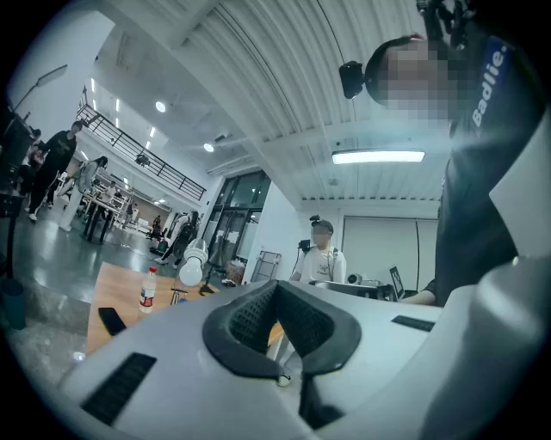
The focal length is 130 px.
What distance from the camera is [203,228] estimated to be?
5.842 meters

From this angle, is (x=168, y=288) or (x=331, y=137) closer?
(x=168, y=288)

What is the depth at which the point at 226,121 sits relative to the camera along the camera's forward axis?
1.433m

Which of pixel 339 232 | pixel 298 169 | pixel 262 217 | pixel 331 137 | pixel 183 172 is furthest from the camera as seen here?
pixel 183 172

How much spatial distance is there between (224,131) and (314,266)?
5.171m

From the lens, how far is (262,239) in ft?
12.223

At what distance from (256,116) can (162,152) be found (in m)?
5.711

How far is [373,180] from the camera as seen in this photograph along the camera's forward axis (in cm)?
206.7

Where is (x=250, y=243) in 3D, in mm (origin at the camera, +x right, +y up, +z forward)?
(-808, -857, 4251)

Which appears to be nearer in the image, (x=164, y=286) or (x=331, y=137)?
(x=164, y=286)

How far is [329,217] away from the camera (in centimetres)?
303.5

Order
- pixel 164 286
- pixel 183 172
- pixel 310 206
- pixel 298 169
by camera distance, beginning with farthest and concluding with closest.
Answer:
pixel 183 172 > pixel 310 206 > pixel 298 169 > pixel 164 286

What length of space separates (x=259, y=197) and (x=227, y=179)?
2.869 metres

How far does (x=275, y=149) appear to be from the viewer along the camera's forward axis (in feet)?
6.374

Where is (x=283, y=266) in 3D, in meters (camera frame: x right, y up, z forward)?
(0.210, -1.198, 3.057)

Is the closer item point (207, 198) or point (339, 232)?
point (339, 232)

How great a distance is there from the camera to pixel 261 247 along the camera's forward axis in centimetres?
362.9

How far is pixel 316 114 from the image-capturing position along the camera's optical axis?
133.6 centimetres

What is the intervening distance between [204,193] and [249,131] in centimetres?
588.1

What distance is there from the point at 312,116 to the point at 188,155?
6.352 m

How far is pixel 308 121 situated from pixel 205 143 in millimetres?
5143

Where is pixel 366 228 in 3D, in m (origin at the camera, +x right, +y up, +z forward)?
(2.088, -0.231, 2.613)

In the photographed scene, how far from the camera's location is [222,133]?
164.02 inches
